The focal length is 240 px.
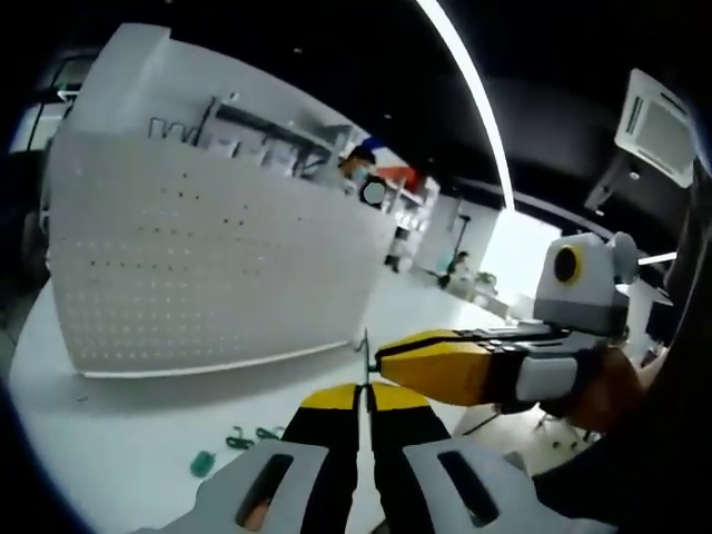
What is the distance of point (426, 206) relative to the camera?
5016 mm

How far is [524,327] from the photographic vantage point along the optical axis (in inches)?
5.32

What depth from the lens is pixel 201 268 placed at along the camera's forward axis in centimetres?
29.5

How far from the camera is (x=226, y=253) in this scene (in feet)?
1.041

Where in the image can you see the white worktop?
[122,434]

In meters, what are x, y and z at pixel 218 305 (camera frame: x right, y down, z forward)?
(-0.230, 0.054, 0.335)

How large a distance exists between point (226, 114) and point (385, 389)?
2.627 metres

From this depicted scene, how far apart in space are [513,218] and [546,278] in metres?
5.832

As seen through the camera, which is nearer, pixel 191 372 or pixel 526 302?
pixel 191 372

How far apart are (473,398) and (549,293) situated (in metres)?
0.107

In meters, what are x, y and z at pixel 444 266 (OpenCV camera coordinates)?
(0.852, -0.058, 2.273)

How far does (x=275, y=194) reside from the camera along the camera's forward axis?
1.117 ft

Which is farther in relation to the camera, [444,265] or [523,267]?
[523,267]

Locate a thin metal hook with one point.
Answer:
(365,354)

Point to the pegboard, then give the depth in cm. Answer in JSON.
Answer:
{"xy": [211, 267], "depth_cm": 30.7}

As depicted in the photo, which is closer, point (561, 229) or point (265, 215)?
point (265, 215)

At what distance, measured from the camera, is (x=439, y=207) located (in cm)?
525.0

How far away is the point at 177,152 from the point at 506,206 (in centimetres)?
598.2

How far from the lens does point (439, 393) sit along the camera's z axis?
0.090 m

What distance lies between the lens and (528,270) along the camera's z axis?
4.340 m
